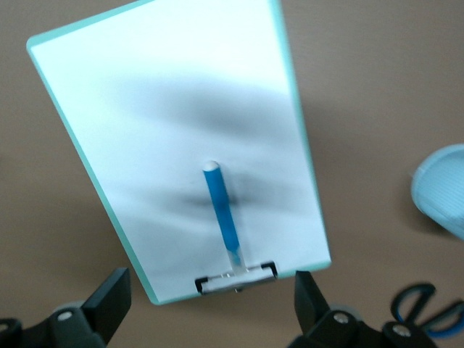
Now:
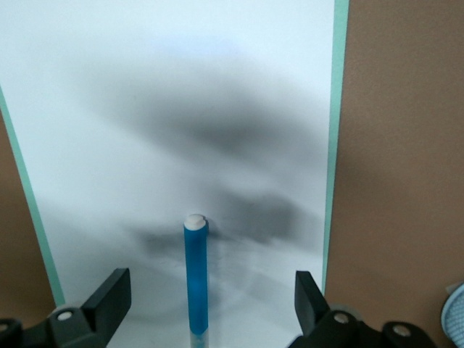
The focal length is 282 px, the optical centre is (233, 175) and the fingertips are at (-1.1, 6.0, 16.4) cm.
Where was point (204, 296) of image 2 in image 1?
[231, 221]
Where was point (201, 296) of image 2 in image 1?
[228, 220]
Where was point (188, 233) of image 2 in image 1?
[207, 174]
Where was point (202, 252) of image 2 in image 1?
[221, 187]
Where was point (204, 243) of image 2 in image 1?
[220, 179]
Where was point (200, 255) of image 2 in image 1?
[220, 189]
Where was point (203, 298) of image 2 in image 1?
[230, 222]
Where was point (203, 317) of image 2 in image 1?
[234, 236]
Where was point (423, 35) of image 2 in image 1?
out of view
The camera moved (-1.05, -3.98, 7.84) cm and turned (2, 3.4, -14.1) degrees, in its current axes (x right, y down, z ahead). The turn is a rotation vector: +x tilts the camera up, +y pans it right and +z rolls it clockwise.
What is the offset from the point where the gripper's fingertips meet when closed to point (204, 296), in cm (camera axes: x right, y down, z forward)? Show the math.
Same point in image 1: (231, 221)
Lens distortion: small
Without the rotation = (231, 221) rotated by (-2, -3.4, 14.1) degrees = (202, 227)
Parallax in y = 227 − 296 = -69 px
Pixels from centre = 227 − 175 = 52 px
Depth = (focal length × move down − pixels from centre × move ahead) / parallax = (282 × (-3.98) − 52 × 7.84) / (-69) = (-1122.36 − 407.68) / (-69) = -1530.04 / (-69) = 22.2 cm
Right of the camera ≈ -2.3 cm
Down from the camera ≈ 9.7 cm
Offset = (right, down, depth) − fingertips = (-2.3, 9.7, 22.2) − (-1.1, 6.0, 16.4) = (-1.2, 3.7, 5.8) cm
Between the fingers? no
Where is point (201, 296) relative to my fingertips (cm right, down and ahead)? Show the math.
Same point in image 1: (228, 220)
Lens distortion: small
Without the rotation = (228, 220) rotated by (-2, -3.4, 14.1) degrees = (199, 226)
Parallax in y = 226 − 296 = -70 px
Pixels from centre = 226 − 175 = 51 px
Depth = (focal length × move down − pixels from centre × move ahead) / parallax = (282 × (-3.98) − 51 × 7.84) / (-70) = (-1122.36 − 399.84) / (-70) = -1522.2 / (-70) = 21.7 cm
Right of the camera = (x − centre x) × depth / focal length = (201 − 233) × 21.7 / 282 = -2.5 cm
Down from the camera = (y − centre y) × depth / focal length = (296 − 175) × 21.7 / 282 = 9.3 cm
Offset = (right, down, depth) − fingertips = (-2.5, 9.3, 21.7) − (-1.1, 6.0, 16.4) = (-1.4, 3.3, 5.3) cm
Between the fingers? no
